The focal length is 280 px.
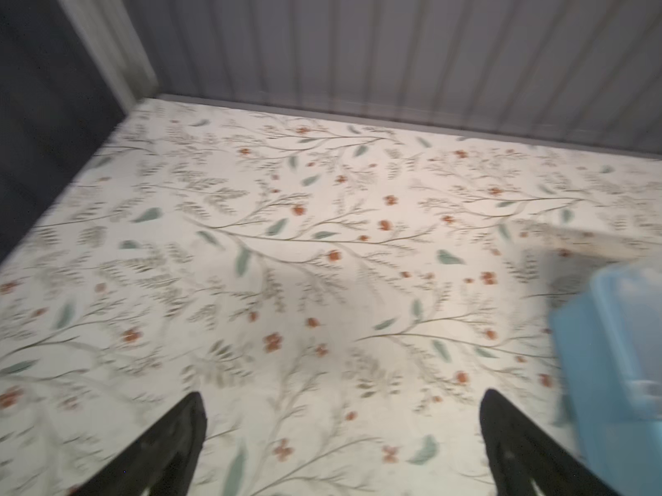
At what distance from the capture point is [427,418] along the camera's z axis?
0.752 feet

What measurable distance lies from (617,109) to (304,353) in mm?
568

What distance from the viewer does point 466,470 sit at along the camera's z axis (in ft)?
0.693

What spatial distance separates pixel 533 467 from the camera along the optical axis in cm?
6.7

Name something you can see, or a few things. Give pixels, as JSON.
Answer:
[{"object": "kit", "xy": [653, 351]}]

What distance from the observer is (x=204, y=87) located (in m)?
0.483

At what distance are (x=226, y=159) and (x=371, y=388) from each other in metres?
0.322

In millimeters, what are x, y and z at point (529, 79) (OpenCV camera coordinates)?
(293, -231, 399)

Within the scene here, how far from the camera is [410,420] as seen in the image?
0.748 ft

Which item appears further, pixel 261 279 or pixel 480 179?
pixel 480 179

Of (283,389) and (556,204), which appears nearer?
(283,389)

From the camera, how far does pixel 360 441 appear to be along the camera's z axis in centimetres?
22.0

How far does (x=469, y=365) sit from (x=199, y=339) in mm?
249

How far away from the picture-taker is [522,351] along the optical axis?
259 millimetres

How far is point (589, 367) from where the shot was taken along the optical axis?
0.221m

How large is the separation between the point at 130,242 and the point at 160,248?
34 mm

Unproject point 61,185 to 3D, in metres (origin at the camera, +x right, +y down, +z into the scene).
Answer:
(-0.362, -0.079, 0.390)

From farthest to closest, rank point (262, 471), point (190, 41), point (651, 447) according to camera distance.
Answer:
point (190, 41), point (262, 471), point (651, 447)
